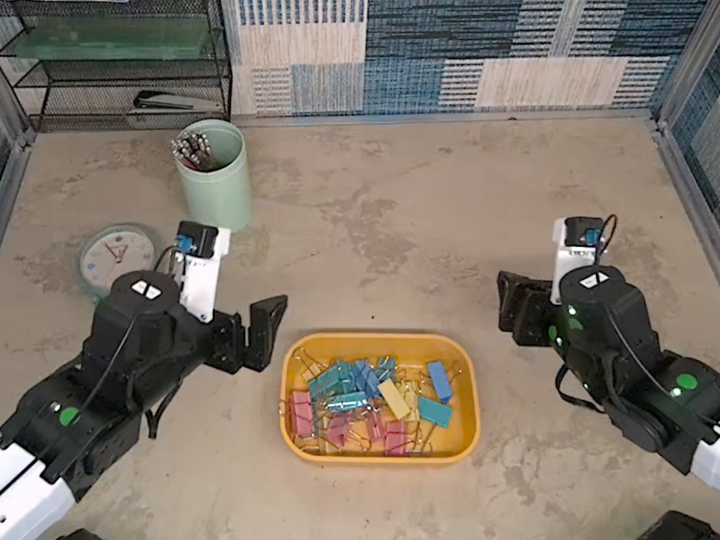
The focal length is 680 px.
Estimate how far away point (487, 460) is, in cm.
85.7
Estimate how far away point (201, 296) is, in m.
0.646
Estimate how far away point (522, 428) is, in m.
0.883
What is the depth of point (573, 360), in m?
0.646
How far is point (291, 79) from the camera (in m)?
1.203
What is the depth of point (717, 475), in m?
0.529
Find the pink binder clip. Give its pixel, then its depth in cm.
(303, 409), 86.6 cm
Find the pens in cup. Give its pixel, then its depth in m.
(192, 150), 0.955 m
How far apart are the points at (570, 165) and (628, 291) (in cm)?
62.0
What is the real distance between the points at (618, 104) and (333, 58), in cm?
54.8
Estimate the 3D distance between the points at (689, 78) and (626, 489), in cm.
71.8
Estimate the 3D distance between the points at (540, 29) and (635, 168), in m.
0.290
